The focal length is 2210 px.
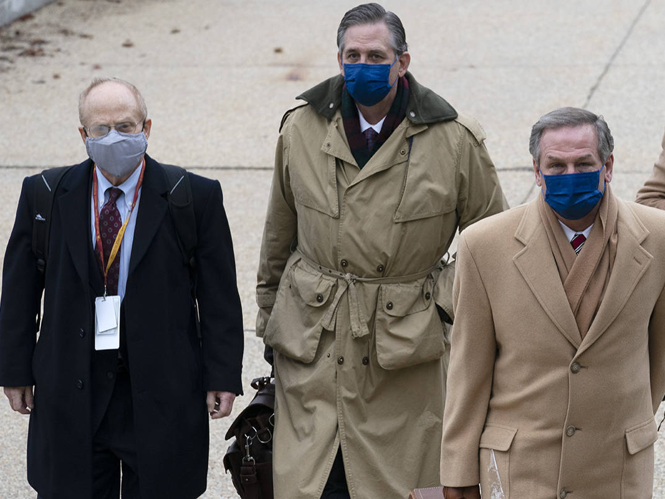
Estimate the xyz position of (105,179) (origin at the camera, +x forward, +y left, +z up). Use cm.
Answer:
(772, 79, 24)

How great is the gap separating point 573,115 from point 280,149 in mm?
2437

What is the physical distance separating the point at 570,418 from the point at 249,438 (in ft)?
7.88

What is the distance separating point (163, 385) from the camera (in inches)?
304

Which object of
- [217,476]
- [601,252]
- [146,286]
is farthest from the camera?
[217,476]

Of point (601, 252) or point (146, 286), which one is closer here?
point (601, 252)

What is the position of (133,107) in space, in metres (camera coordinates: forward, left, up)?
(7.55, 0.68, 0.48)

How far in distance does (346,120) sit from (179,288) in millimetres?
984

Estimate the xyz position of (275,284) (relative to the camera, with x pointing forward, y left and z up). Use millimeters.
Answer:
(8814, 228, -140)

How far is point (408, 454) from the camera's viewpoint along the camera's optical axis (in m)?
8.39

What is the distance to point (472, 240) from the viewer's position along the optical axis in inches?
252

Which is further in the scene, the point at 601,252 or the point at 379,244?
the point at 379,244

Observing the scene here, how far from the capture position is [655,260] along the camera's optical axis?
6236 millimetres

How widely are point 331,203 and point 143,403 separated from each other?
106 centimetres

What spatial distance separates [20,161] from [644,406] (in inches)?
531

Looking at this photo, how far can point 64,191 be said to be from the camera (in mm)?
7651

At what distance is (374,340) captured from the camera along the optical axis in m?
8.17

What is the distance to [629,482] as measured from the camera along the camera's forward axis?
20.8 ft

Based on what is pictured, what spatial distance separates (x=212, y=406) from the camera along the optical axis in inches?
317

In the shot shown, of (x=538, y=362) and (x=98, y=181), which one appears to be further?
(x=98, y=181)

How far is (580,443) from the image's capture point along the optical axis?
6.26 metres

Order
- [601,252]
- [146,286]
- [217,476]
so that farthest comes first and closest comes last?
[217,476] > [146,286] > [601,252]

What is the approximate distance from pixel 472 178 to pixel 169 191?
3.97 feet
